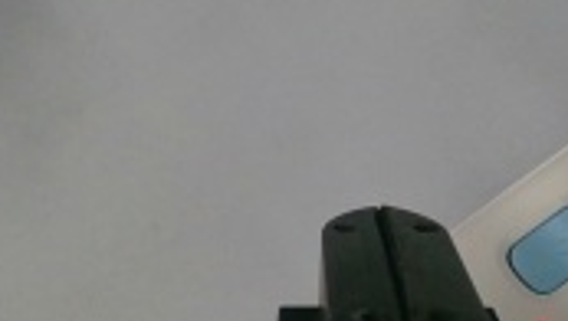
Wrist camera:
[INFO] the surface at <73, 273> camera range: 197 mm
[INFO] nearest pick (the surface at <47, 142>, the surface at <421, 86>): The surface at <421, 86>
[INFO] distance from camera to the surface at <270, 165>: 192 mm
